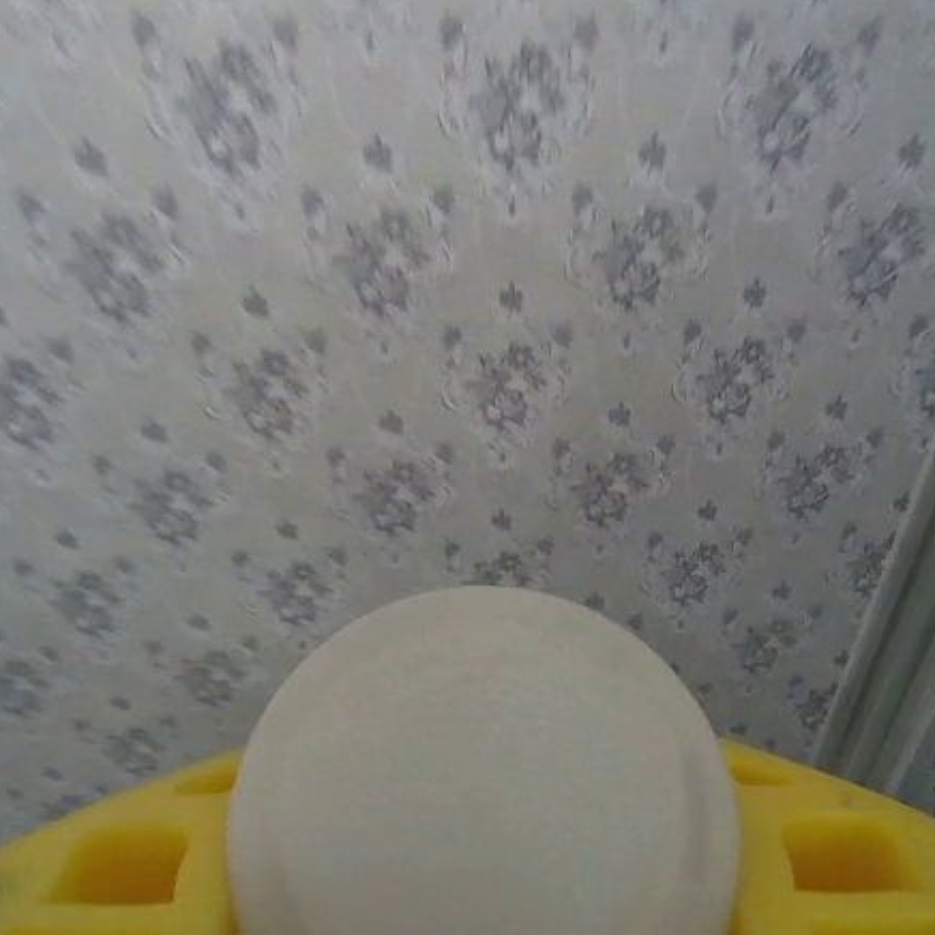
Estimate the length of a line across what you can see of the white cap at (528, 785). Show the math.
Actual span ≈ 4.1 cm
Endpoints: (236, 785), (732, 785)
Apparent span = 732 - 236 = 496 px
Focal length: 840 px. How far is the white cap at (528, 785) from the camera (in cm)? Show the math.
Distance from the camera = focal length · actual span / apparent span = 840 · 4.1 / 496 = 6.9 cm
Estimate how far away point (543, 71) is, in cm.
33.3
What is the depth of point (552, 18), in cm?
32.2
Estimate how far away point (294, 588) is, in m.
0.474
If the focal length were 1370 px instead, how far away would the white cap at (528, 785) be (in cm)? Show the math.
Distance from the camera = focal length · actual span / apparent span = 1370 · 4.1 / 496 = 11.3 cm
